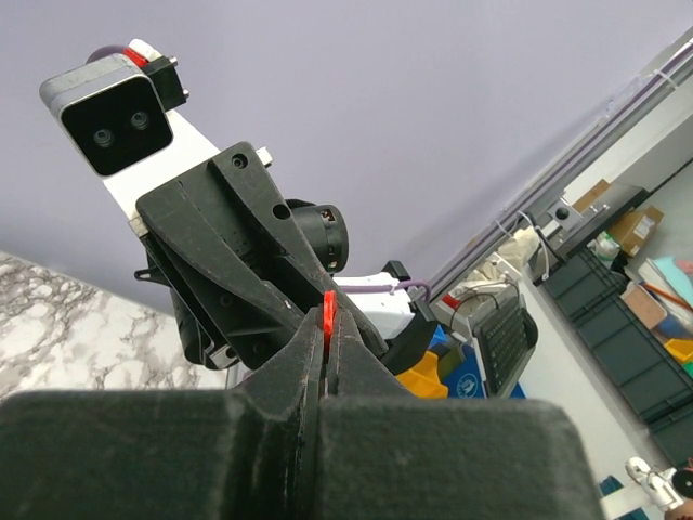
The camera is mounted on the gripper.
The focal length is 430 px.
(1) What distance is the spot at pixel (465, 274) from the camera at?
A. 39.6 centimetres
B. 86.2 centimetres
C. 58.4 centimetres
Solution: B. 86.2 centimetres
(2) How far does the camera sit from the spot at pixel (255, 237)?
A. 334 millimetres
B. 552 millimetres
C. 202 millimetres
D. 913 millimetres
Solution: C. 202 millimetres
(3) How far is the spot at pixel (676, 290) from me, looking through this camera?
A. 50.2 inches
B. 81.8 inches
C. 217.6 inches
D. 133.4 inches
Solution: B. 81.8 inches
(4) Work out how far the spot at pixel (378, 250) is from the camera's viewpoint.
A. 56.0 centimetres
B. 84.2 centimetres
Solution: B. 84.2 centimetres
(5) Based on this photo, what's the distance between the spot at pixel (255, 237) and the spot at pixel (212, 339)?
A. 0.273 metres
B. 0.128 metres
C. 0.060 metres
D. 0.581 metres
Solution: C. 0.060 metres
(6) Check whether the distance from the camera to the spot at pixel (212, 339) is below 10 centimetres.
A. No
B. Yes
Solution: A. No
